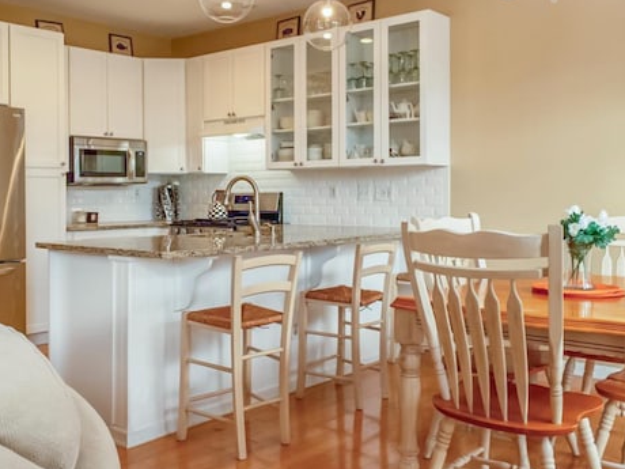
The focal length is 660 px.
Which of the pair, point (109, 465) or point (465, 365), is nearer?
point (109, 465)

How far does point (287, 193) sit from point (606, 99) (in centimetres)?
261

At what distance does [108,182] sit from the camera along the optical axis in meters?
5.62

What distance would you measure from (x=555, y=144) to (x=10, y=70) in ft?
12.8

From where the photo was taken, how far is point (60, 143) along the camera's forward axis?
5150 mm

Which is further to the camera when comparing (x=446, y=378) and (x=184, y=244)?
(x=184, y=244)

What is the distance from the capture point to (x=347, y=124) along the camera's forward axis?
16.2ft

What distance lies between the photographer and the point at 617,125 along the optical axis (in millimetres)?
4052

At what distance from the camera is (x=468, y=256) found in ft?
6.58

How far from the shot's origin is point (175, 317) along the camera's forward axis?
3.15 metres

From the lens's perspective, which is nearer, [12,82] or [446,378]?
[446,378]

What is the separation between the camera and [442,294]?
7.01ft

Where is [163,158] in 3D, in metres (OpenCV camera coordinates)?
(-1.37, -0.70, 6.01)

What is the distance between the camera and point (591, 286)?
2.59m

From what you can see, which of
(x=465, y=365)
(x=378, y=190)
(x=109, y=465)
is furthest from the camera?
(x=378, y=190)

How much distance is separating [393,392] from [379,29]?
2.53 metres

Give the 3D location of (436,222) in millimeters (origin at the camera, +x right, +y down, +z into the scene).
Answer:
(541, -54, 2913)

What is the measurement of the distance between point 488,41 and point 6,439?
436 cm

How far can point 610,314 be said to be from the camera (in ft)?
6.85

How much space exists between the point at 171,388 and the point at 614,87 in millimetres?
3107

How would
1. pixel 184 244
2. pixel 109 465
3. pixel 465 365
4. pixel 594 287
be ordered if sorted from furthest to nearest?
1. pixel 184 244
2. pixel 594 287
3. pixel 465 365
4. pixel 109 465

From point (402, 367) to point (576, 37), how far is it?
2725 millimetres

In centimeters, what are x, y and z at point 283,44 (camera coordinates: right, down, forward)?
(-23, -152, 525)
